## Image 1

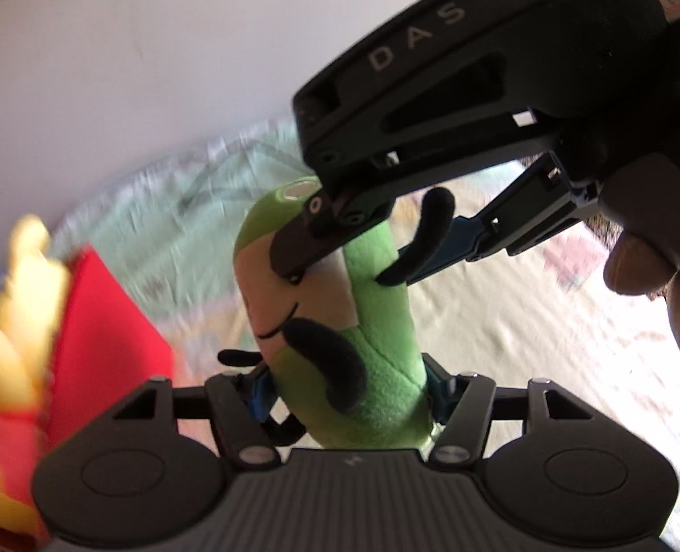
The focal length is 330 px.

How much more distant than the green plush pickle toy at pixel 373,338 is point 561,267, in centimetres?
15.9 cm
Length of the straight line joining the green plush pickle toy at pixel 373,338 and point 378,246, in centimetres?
3.3 cm
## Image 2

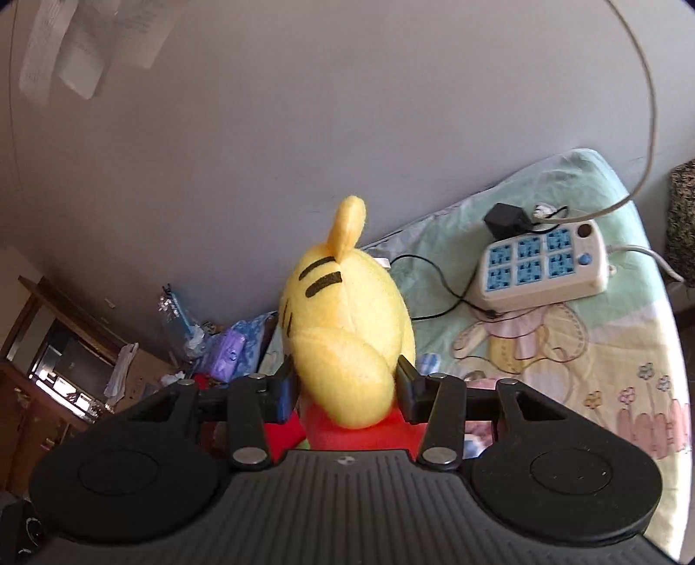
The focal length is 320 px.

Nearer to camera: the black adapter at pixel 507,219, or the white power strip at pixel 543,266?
the white power strip
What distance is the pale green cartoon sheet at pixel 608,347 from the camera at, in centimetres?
23.5 cm
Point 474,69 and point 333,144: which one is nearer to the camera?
point 474,69
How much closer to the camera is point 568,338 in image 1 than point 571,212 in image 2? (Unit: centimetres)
12.4 cm
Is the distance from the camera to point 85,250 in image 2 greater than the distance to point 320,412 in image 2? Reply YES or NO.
YES
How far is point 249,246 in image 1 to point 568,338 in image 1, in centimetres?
24.7 cm
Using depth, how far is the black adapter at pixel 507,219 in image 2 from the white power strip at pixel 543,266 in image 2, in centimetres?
9.8 cm
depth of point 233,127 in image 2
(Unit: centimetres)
55.3 cm
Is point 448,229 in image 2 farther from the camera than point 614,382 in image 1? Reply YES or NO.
YES
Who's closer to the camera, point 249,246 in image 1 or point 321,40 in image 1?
point 249,246 in image 1
